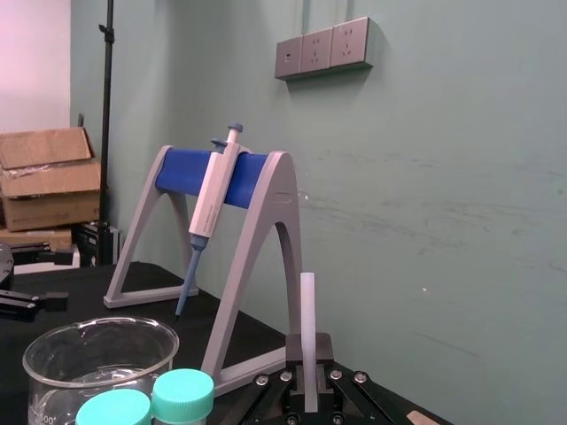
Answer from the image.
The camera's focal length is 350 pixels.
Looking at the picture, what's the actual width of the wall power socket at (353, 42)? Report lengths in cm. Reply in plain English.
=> Somewhere near 9.2 cm.
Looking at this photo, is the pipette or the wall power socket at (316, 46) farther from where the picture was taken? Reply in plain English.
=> The wall power socket, I'd say.
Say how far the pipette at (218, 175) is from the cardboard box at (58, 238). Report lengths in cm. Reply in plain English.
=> It's about 152.0 cm.
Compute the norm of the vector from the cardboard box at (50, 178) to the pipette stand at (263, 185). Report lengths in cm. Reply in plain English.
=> Close to 160.4 cm.
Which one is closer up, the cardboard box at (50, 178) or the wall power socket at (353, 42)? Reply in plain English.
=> Should be the wall power socket.
